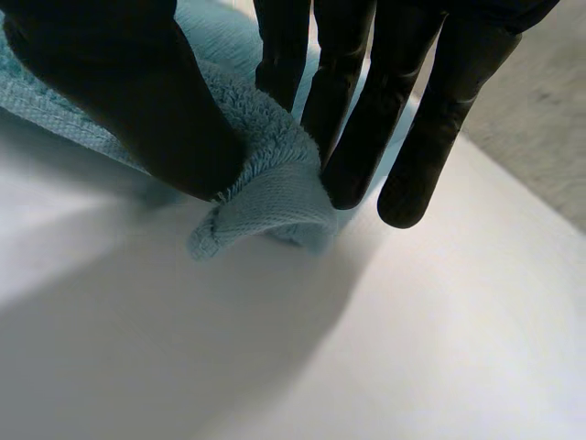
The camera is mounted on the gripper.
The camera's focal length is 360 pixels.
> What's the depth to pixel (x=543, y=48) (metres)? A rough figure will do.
approx. 0.49 m
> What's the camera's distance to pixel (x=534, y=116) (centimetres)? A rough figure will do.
approx. 52 cm
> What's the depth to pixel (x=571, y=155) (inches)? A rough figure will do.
approx. 20 in
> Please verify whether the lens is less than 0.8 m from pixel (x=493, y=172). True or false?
true
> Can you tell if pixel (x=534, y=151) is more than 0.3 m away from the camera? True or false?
true
